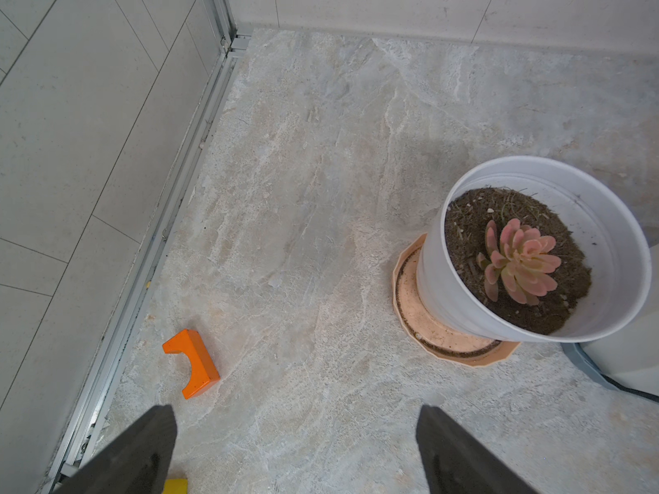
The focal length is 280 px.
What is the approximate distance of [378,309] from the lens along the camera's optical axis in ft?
1.026

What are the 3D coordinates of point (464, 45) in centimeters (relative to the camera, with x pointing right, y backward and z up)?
(19.1, -44.2, 27.3)

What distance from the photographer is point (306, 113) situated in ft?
1.327

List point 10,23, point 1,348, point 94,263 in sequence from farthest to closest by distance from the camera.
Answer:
1. point 94,263
2. point 1,348
3. point 10,23

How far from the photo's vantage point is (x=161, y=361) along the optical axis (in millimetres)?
284

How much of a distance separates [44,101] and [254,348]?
300mm

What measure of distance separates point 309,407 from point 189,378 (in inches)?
5.26

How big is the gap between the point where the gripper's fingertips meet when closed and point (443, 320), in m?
0.210

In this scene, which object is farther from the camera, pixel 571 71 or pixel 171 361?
pixel 571 71

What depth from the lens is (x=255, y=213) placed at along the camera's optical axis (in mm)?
350

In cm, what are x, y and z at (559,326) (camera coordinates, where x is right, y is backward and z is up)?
(17.1, -22.9, -5.7)

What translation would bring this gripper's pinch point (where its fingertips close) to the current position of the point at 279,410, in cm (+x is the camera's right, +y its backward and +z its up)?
(-4.1, -18.2, -10.4)

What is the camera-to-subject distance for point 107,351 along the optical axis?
1.022 feet

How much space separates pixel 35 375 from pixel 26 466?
9.8cm

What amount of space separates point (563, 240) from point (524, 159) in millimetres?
72

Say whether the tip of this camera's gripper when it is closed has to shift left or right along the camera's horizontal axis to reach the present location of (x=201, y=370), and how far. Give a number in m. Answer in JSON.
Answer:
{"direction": "left", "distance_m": 0.116}

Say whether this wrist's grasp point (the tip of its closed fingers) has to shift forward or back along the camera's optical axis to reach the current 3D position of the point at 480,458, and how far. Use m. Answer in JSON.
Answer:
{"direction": "back", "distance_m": 0.024}

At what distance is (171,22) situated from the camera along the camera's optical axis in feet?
1.198

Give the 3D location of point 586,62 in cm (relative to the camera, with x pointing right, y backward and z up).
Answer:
(34.0, -42.9, 23.0)

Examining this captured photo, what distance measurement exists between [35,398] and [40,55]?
1.052ft

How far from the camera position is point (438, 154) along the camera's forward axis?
38.2cm

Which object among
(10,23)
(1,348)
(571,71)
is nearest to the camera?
(10,23)

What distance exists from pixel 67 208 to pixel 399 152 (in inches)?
15.52

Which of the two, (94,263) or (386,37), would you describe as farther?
(386,37)

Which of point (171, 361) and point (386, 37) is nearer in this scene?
point (171, 361)

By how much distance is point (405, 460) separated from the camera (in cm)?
26.6

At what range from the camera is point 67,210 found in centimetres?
26.5
